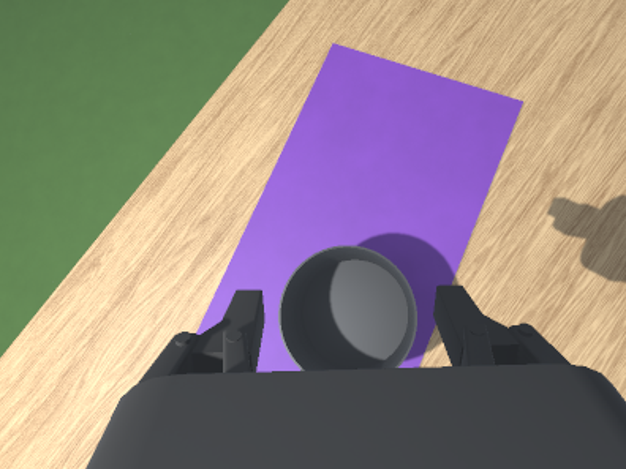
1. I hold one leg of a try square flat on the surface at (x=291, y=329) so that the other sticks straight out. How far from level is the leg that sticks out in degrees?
4 degrees
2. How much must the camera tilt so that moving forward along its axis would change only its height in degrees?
15 degrees
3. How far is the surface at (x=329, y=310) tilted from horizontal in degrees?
0 degrees
